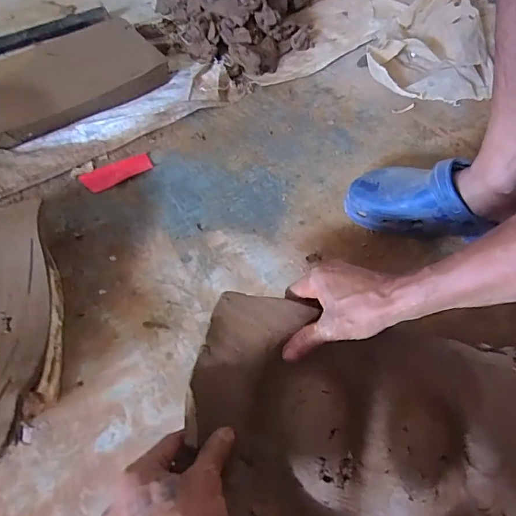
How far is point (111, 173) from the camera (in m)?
0.700
